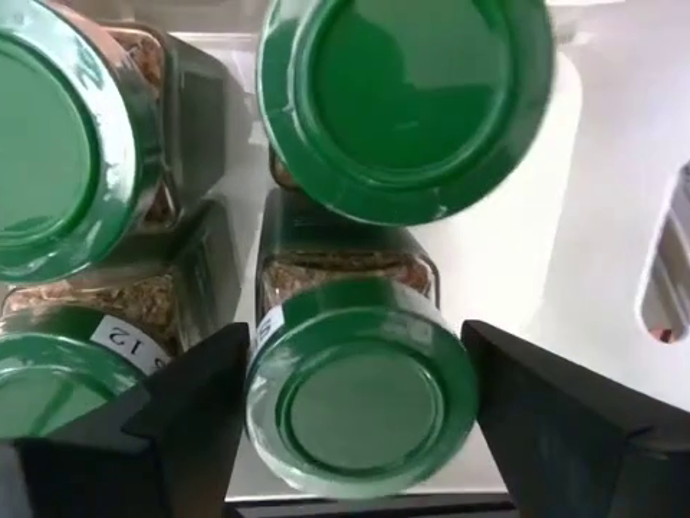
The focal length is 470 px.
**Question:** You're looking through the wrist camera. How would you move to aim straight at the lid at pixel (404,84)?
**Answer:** Right 0.2 inches, up 2.2 inches.

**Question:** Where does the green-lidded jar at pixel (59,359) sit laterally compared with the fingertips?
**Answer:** Left 2.2 inches.

